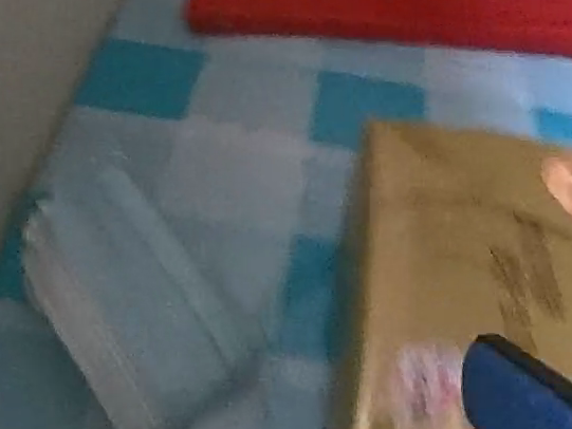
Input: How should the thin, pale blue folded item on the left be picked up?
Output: Pinch it gently by an edge and lift slowly so it doesn't get crumpled.
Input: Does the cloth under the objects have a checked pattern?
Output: Yes, the cloth has a blue and white checked pattern.
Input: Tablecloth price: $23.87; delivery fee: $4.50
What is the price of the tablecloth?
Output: $23.87
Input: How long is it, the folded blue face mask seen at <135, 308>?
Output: Around 9 centimetres long.
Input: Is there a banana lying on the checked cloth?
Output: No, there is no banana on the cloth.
